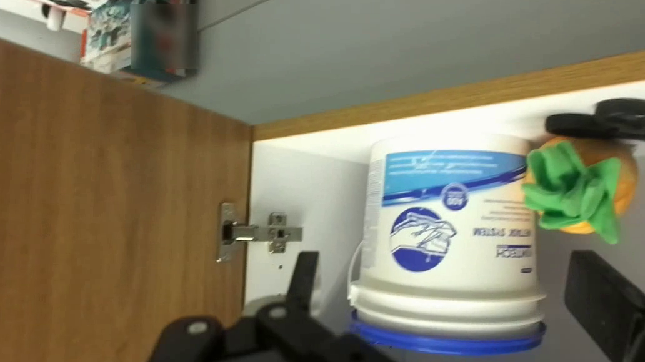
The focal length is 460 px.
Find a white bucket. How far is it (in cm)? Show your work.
Position in the image: (459, 240)
Opposite edges: (432, 133), (450, 354)
Size in pixels = √((450 - 432)² + (354 - 133)²) = 222 px
Actual size ≈ 19.0 cm
Distance from the camera = focal length × actual size / size in pixels = 460 × 19.0 / 222 = 39.4 cm
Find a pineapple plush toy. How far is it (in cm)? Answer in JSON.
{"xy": [581, 187], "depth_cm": 31.0}
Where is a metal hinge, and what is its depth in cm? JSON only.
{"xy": [279, 232], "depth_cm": 49.2}
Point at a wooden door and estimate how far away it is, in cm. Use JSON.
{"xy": [87, 234], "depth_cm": 31.9}
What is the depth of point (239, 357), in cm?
11.1
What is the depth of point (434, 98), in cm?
34.2
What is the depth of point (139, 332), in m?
0.353
